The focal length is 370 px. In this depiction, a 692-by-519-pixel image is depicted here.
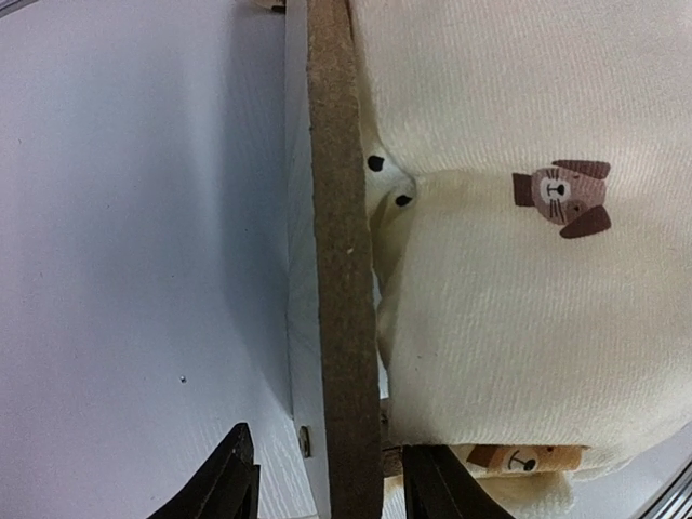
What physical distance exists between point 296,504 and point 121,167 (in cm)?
25.5

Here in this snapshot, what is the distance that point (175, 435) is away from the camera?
19.6 centimetres

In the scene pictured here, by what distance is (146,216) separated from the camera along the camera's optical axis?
0.216 meters

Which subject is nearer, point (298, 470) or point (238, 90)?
point (298, 470)

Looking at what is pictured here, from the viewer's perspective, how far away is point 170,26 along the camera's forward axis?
0.793 ft

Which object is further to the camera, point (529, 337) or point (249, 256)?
point (249, 256)

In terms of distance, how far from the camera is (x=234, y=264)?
22.1cm

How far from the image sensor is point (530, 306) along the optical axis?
7.7cm

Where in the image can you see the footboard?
(341, 270)

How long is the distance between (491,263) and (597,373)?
0.039m

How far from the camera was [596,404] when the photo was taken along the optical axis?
0.224 ft

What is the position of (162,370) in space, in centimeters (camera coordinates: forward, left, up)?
(20.2, 10.7, -7.2)

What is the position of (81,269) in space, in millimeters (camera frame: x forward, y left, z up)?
(202, 167, -11)

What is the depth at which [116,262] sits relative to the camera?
0.207 m

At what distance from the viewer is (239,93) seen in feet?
0.790

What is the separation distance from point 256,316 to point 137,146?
0.143 metres

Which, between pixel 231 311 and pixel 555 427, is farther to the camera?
pixel 231 311

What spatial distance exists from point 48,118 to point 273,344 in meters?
0.247
